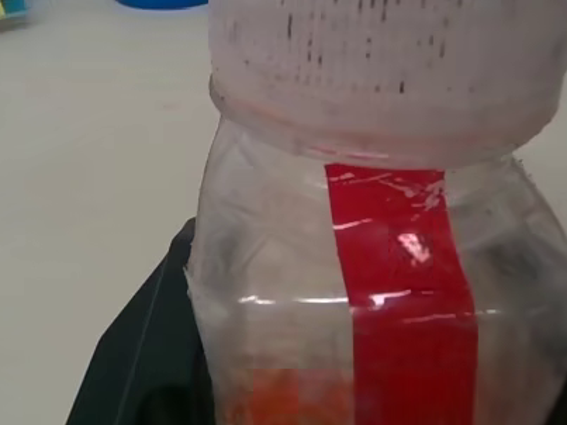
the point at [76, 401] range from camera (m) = 0.063
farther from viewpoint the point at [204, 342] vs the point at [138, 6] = point at [138, 6]
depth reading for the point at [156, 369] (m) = 0.063
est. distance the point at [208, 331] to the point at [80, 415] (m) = 0.016
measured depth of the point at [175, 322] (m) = 0.068
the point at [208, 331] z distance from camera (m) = 0.064
